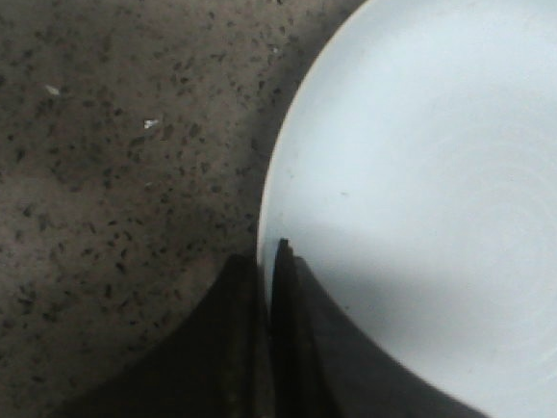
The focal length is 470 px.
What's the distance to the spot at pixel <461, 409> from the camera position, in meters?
It's roughly 0.064 m from the lens.
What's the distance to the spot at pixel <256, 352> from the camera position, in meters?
It's roughly 0.135 m from the lens.
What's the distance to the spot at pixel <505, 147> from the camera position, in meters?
It's roughly 0.162 m from the lens.
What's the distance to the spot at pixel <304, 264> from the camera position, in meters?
It's roughly 0.120 m from the lens.
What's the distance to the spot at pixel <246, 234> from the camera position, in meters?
It's roughly 0.139 m from the lens.
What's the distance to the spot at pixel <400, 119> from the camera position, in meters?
It's roughly 0.152 m from the lens.
